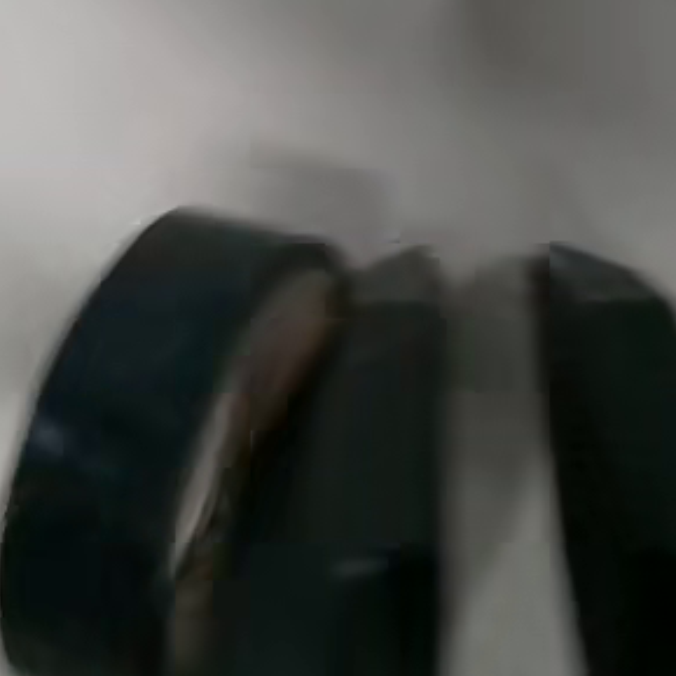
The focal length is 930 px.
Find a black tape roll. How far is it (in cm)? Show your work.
Location: (190, 352)
Edges: (36, 407), (238, 486)
Apparent size = √((238 − 36)² + (486 − 407)²) = 217 px
Actual size ≈ 1.7 cm
Depth = focal length × actual size ÷ apparent size = 930 × 1.7 ÷ 217 = 7.3 cm
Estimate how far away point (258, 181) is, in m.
0.102
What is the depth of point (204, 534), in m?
0.069
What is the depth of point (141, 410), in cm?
7.0
